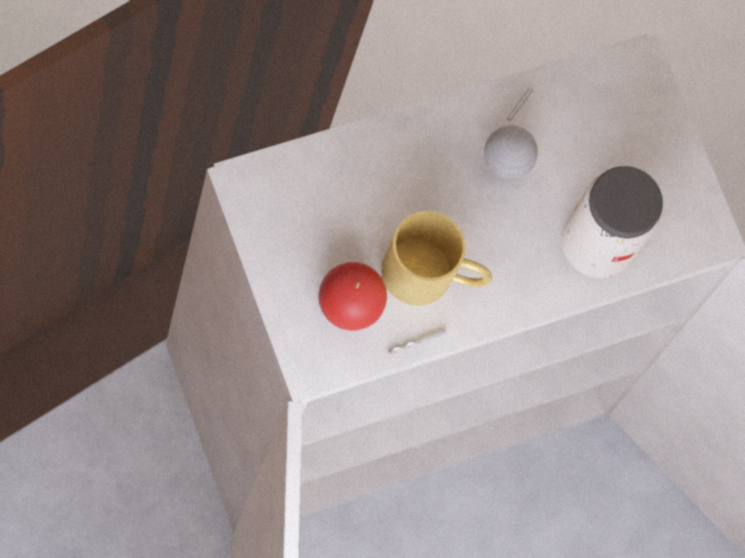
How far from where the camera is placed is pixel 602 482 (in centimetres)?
353.0

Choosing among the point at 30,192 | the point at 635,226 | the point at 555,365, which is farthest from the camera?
the point at 30,192

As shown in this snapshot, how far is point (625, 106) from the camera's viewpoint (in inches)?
117.25

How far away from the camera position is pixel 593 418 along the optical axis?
355.2cm

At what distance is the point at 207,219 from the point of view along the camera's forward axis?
2.978 m

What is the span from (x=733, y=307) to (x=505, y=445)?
549 mm

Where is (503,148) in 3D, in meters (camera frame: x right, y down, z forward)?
(0.136, -0.136, 2.886)

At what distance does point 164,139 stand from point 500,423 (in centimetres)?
69.4

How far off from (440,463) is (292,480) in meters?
0.708

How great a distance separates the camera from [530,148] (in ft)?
9.490

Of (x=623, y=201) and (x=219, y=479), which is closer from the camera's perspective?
(x=623, y=201)

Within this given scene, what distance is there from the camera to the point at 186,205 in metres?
4.275

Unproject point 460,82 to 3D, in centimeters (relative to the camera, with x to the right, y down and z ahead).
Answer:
(14.6, -32.7, 461.4)

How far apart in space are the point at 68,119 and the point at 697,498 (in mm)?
933

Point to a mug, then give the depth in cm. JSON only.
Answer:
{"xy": [427, 259], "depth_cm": 289.0}

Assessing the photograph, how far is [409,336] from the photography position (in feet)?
9.403

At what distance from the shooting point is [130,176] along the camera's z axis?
3938mm

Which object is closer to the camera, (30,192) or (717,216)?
(717,216)
